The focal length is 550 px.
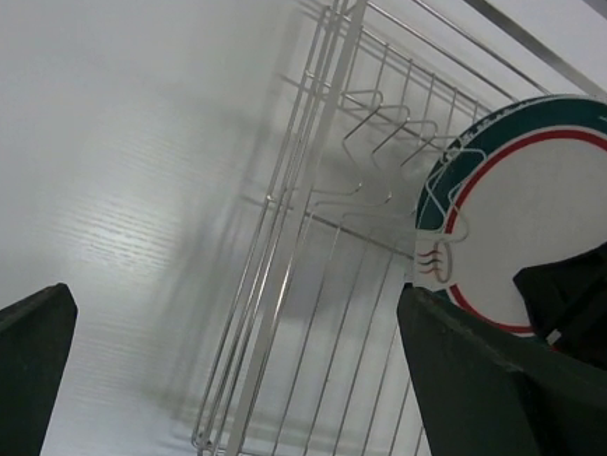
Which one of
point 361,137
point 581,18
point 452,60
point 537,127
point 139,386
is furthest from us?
point 581,18

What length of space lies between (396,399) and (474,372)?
1.447ft

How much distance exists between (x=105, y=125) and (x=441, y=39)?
0.35 meters

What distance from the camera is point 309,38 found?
473 mm

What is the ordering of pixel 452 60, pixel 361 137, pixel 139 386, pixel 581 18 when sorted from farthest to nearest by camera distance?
pixel 581 18, pixel 452 60, pixel 361 137, pixel 139 386

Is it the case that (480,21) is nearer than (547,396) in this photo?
No

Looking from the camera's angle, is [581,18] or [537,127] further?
[581,18]

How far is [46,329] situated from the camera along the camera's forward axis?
12.5 cm

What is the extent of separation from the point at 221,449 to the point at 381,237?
0.23 metres

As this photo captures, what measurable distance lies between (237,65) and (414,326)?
0.34 metres

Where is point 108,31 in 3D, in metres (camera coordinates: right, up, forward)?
(-0.139, 0.140, 0.378)

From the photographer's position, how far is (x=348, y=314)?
0.49 meters

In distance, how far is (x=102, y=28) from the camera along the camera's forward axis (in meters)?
0.38

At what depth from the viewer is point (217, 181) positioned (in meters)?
0.43

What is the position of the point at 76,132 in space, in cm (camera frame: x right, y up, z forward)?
(-15.7, 6.6, 36.8)

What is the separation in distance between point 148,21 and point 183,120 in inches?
2.99

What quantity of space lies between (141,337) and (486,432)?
13.11 inches

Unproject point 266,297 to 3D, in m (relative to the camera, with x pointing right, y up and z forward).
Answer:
(-0.031, -0.057, 0.448)

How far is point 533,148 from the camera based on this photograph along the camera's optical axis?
425mm

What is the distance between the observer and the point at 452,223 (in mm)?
461

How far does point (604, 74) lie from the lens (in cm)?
70.2

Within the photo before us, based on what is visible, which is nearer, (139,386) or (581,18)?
(139,386)

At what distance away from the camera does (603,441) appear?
0.07 metres
